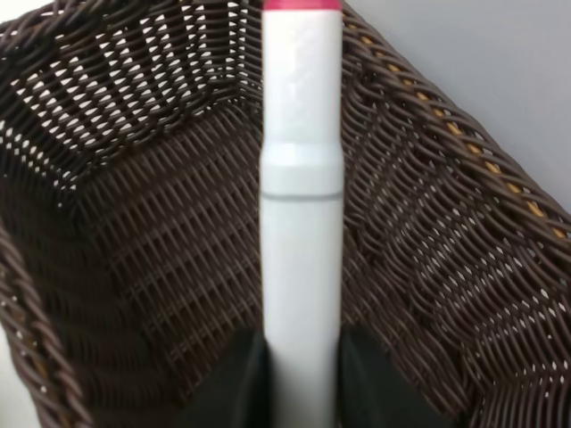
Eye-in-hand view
(1) For pixel (196, 237) and pixel (445, 258), which is farther from the camera?
Options: pixel (196, 237) | pixel (445, 258)
Solution: pixel (196, 237)
(2) For pixel (94, 376) and pixel (248, 168), which is farther from the camera?
Options: pixel (248, 168) | pixel (94, 376)
Solution: pixel (248, 168)
(3) For pixel (175, 269) and pixel (478, 302), which is farther from the camera?
Options: pixel (478, 302) | pixel (175, 269)
Solution: pixel (175, 269)
(4) What distance is pixel (395, 325) from the camera at?
Options: 0.164 m | 0.794 m | 0.469 m | 0.277 m
Solution: 0.277 m
(5) Quick check: how far is pixel (478, 302) from pixel (395, 325)?
Options: 0.288 m | 0.158 m | 0.087 m | 0.048 m
Solution: 0.048 m
